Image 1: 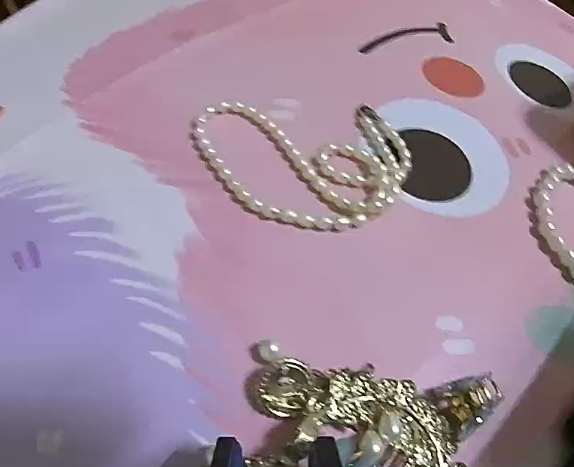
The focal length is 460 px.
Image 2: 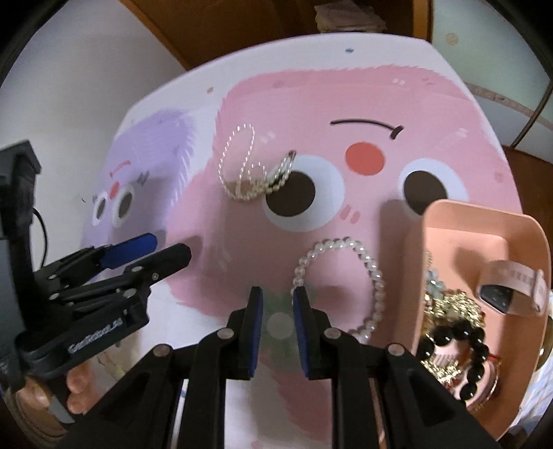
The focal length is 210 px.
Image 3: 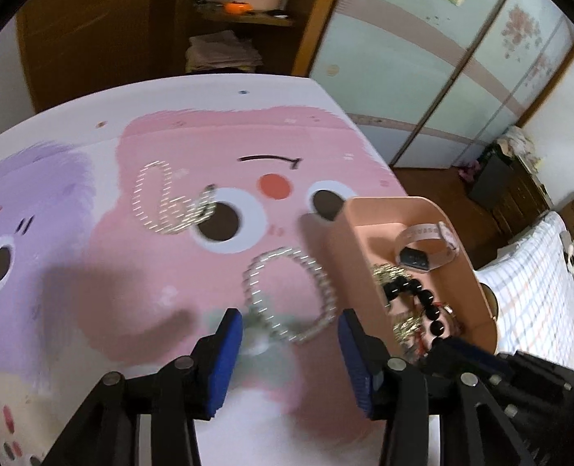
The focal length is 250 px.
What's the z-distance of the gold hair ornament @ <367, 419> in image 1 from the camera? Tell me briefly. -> Roughly 13.4 cm from the viewpoint.
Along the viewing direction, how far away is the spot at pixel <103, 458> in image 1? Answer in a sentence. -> I'd estimate 13.0 cm.
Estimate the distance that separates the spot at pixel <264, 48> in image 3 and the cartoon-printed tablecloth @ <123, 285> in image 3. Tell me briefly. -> Best guess: 104.3 cm.
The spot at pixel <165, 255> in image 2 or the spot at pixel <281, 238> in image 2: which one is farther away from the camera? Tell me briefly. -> the spot at pixel <281, 238> in image 2
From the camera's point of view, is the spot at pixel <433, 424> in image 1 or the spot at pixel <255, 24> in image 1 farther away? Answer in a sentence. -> That would be the spot at pixel <255, 24> in image 1.
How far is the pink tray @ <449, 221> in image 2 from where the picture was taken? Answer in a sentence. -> I'd estimate 10.6 cm.
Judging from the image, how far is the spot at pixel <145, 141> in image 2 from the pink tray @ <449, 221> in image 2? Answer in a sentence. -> That's roughly 40.2 cm.
